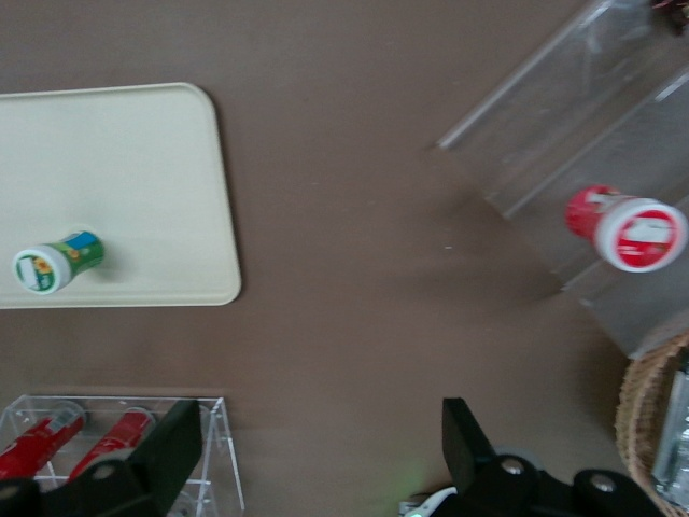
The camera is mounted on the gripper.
Pixel <38, 351> has a depth from the camera of 60 cm.
From where the picture was taken, pixel <551, 150> is about 45 cm away.
In this photo, of pixel <651, 434> and pixel <153, 400>, the more distant one is pixel <153, 400>.
The distance between the lens and pixel <43, 49> is 45 cm.
As far as I can tell, pixel <349, 355> is 56 cm from the camera.
From where the picture was taken, pixel <306, 280> is about 53 cm away.
